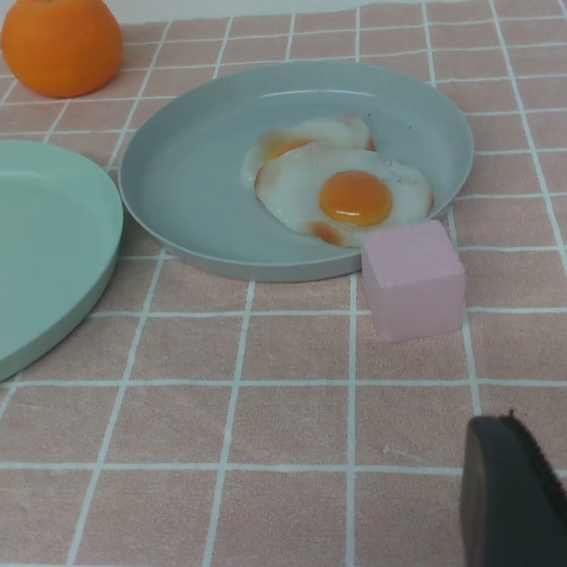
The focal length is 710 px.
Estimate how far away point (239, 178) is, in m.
0.393
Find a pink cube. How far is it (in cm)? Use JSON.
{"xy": [413, 268], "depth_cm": 28.3}
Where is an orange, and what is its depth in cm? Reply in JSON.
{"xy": [60, 38], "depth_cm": 44.3}
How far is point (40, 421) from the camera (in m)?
0.290
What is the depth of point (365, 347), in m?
0.301
